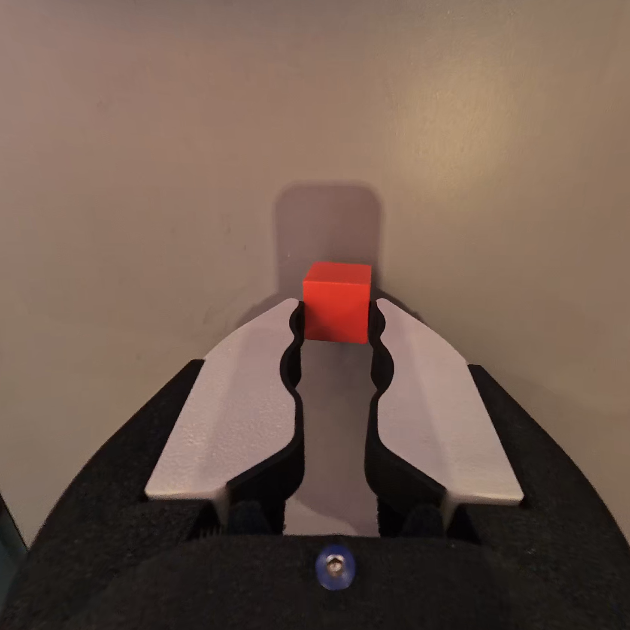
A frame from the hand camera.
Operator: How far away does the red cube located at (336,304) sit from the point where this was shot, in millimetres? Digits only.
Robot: 130
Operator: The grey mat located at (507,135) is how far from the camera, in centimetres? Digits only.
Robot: 13.3
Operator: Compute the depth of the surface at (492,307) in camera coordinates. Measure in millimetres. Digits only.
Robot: 157
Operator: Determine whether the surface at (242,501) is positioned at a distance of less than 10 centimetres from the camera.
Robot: yes
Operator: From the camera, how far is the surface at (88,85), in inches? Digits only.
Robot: 6.3
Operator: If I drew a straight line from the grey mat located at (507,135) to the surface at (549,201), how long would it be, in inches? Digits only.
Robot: 1.3
